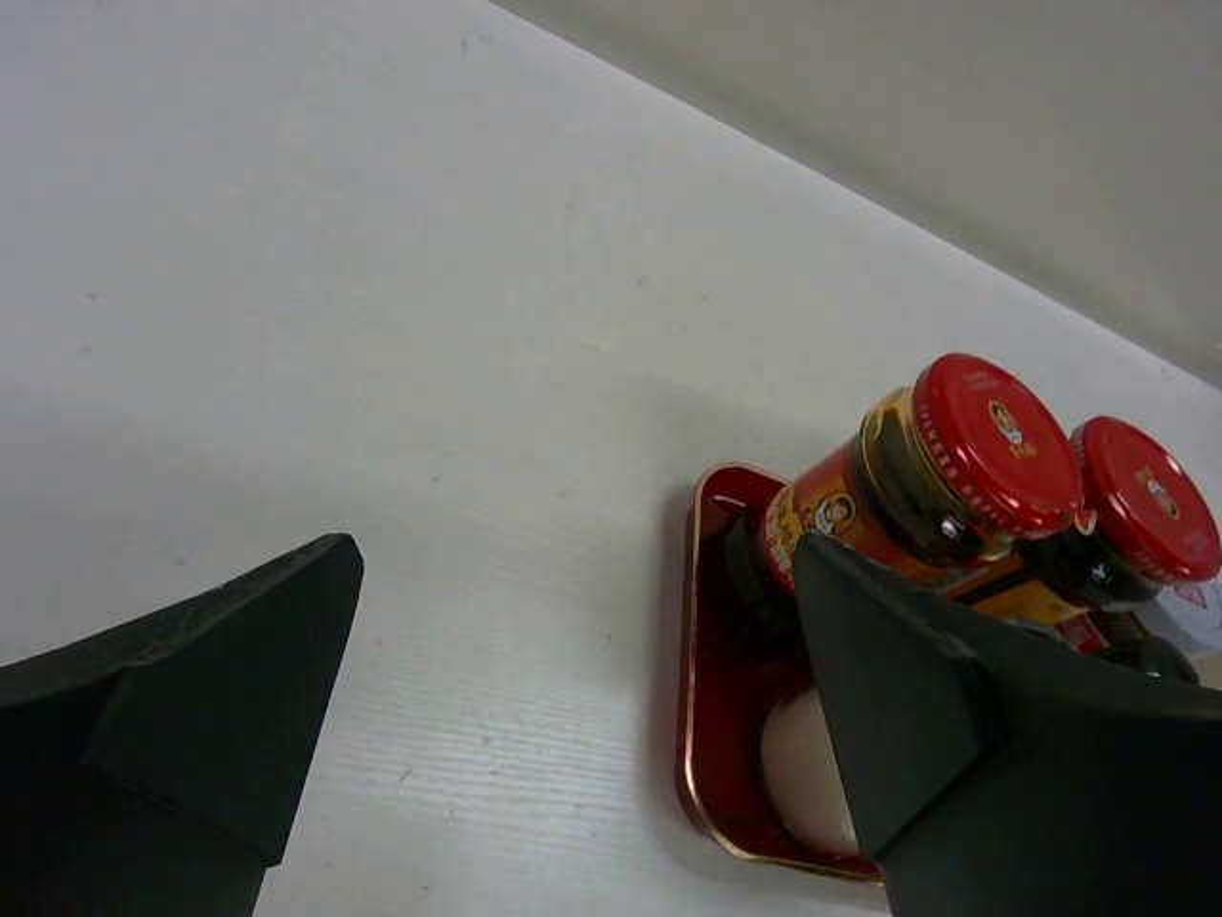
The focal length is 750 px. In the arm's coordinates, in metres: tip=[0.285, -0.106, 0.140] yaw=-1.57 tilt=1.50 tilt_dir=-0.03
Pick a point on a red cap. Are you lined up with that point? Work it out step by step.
Red cap: at (1156, 516)
Where the gripper would land if lowered vertically: (404, 723)
Error right in the picture: about 0.211 m
Error up in the picture: about 0.060 m
Picture right, in the arm's axes = (cos(yaw), sin(yaw)) = (cos(-1.57), sin(-1.57)) = (0.001, -1.000)
Picture up, in the arm's axes = (-sin(yaw), cos(yaw)) = (1.000, 0.001)
Move = error right * picture right + error up * picture up = 0.211 * (0.001, -1.000) + 0.060 * (1.000, 0.001) = (0.060, -0.211) m
New position = tip + move = (0.285, -0.106) + (0.060, -0.211) = (0.345, -0.317) m
Distance to move = sqrt(0.060^2 + (-0.211)^2) = 0.219 m
Lined up (within 0.02 m)? 0.219 >= 0.02, so no
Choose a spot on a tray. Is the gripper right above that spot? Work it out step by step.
Tray: at (732, 686)
Where the gripper would land if lowered vertically: (404, 723)
Error right in the picture: about 0.127 m
Error up in the picture: about 0.030 m
Picture right, in the arm's axes = (cos(yaw), sin(yaw)) = (cos(-1.57), sin(-1.57)) = (0.001, -1.000)
Picture up, in the arm's axes = (-sin(yaw), cos(yaw)) = (1.000, 0.001)
Move = error right * picture right + error up * picture up = 0.127 * (0.001, -1.000) + 0.030 * (1.000, 0.001) = (0.030, -0.127) m
New position = tip + move = (0.285, -0.106) + (0.030, -0.127) = (0.315, -0.233) m
Distance to move = sqrt(0.030^2 + (-0.127)^2) = 0.130 m
Lined up (within 0.02 m)? 0.130 >= 0.02, so no
